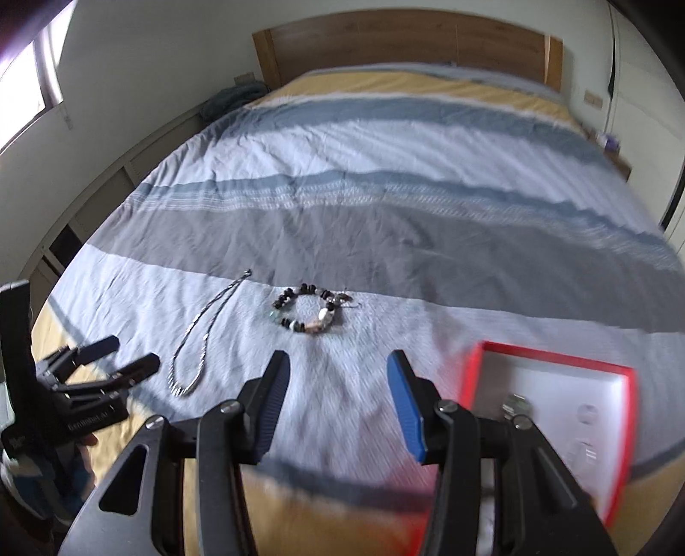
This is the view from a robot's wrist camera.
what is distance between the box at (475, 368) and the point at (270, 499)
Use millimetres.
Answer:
Close to 206 millimetres.
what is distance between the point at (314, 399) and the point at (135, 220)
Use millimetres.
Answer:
Close to 638 millimetres.
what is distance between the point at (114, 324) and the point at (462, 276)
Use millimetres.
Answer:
Close to 511 millimetres.
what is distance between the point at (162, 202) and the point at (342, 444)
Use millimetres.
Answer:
Close to 665 millimetres.
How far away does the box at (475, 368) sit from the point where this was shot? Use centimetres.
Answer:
That's 18 centimetres.
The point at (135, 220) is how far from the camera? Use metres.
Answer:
I'd say 0.51 metres.
